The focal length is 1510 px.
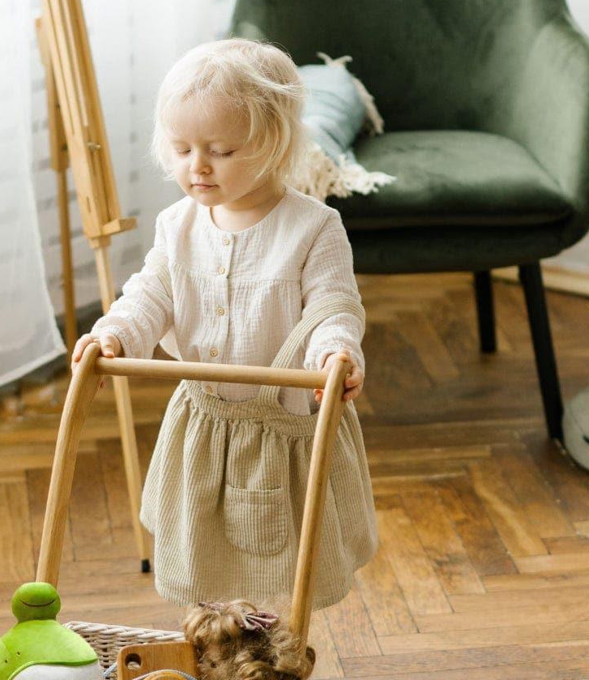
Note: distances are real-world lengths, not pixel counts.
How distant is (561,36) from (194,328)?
1.23 m

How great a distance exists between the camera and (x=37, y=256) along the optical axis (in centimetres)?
275

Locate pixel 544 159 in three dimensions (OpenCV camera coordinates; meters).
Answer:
(0.44, -0.32, 2.69)

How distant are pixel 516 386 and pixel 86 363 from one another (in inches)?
60.4

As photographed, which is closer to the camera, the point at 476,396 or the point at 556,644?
the point at 556,644

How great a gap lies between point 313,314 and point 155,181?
4.69 ft

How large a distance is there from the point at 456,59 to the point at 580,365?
658 mm

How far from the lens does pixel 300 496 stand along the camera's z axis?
5.82 feet

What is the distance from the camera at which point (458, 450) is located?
8.88 ft

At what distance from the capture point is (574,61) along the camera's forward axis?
2.62 metres

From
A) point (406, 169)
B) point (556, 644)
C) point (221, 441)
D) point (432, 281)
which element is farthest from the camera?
point (432, 281)

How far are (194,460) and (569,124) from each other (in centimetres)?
113

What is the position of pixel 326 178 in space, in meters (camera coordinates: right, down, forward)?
(0.05, -0.27, 2.52)

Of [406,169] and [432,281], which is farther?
[432,281]

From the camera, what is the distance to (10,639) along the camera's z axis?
53.7 inches

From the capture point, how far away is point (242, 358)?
67.8 inches

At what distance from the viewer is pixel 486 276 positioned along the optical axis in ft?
9.94

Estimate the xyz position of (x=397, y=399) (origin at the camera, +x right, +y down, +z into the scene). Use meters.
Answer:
(0.20, 0.12, 2.90)

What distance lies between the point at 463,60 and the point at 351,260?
1.33 meters

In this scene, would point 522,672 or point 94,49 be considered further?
point 94,49

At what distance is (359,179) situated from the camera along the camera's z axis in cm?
254

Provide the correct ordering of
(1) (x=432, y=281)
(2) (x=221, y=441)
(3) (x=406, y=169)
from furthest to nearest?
(1) (x=432, y=281), (3) (x=406, y=169), (2) (x=221, y=441)

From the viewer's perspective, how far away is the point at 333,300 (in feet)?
5.47
